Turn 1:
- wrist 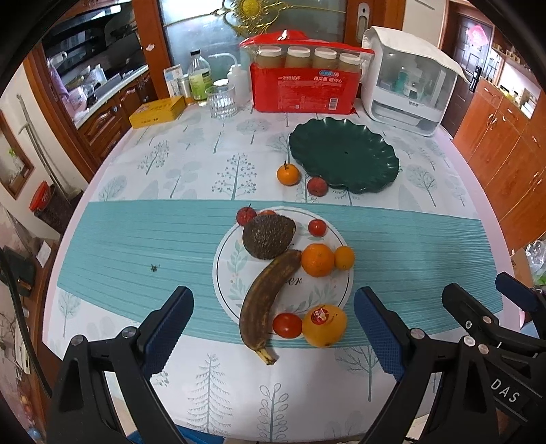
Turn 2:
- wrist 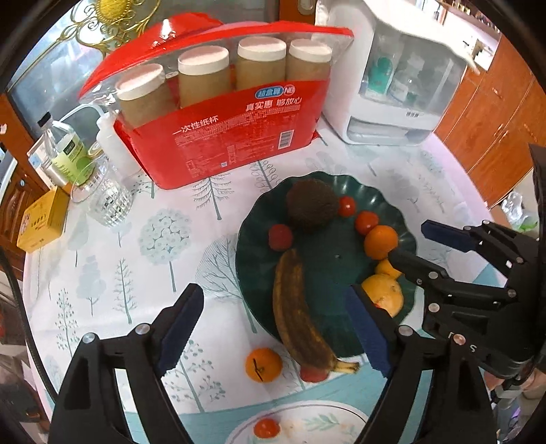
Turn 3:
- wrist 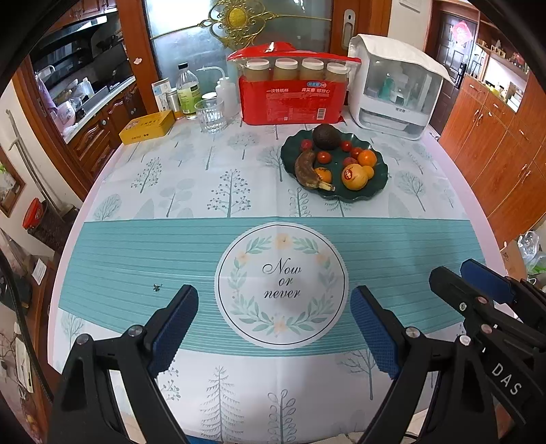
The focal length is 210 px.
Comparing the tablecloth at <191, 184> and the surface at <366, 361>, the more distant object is the tablecloth at <191, 184>.
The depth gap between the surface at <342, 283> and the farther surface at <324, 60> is 8.0cm.
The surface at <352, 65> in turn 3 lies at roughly 39.3cm from the camera.
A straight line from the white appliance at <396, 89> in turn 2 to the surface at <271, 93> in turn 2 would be 23.6cm long.
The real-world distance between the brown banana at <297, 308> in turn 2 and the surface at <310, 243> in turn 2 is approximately 9.5cm.
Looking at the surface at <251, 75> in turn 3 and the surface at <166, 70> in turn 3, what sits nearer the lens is the surface at <251, 75> in turn 3.
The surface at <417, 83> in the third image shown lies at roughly 37.2cm from the camera.
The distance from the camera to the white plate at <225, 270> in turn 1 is 29.8cm.
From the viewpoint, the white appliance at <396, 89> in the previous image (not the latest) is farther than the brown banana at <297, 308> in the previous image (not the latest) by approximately 5.8cm.
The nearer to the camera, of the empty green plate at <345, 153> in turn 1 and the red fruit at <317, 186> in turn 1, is the red fruit.
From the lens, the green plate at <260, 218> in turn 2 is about 26.2cm away.
